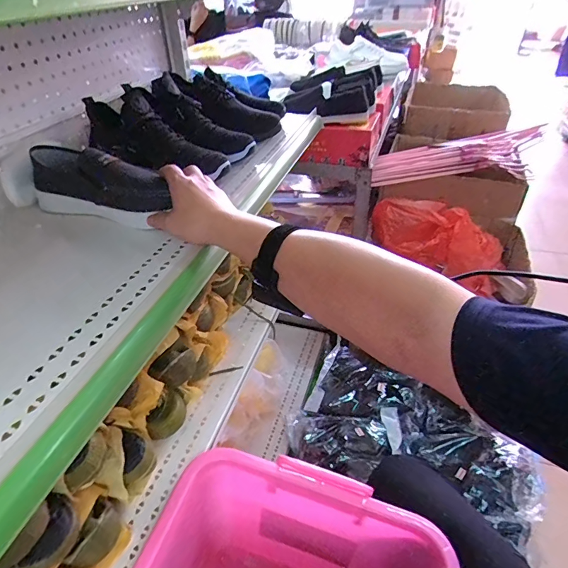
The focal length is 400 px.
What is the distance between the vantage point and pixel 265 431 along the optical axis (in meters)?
1.08

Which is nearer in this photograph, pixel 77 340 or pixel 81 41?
pixel 77 340

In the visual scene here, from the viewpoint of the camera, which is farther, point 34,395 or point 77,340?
point 77,340

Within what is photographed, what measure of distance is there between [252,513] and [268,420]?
40.4cm

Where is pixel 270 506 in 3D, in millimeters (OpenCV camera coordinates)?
(-21, 365, 655)

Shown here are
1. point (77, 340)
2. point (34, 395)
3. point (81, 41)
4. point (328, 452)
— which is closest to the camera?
point (34, 395)

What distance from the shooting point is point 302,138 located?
91.0cm

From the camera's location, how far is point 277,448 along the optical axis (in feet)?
3.48

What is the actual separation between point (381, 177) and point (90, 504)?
3.792ft

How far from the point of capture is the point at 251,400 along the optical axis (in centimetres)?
105.5

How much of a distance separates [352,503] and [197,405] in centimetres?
28.9

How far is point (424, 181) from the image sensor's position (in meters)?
1.30

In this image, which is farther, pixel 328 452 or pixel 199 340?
pixel 328 452

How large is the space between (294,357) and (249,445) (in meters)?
0.32

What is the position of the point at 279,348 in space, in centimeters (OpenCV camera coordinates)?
(-1.4, 20.2, 125.4)

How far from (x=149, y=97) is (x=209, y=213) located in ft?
1.04

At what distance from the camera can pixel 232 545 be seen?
745 mm

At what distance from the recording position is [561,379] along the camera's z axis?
24.5cm

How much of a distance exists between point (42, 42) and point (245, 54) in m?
0.60

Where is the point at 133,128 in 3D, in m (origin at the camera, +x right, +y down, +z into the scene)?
(-0.236, -0.244, 0.626)

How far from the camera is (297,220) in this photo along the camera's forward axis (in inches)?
79.31

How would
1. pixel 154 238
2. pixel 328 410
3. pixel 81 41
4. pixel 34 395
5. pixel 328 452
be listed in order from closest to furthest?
pixel 34 395 → pixel 154 238 → pixel 81 41 → pixel 328 452 → pixel 328 410

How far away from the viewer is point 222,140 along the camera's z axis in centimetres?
69.2
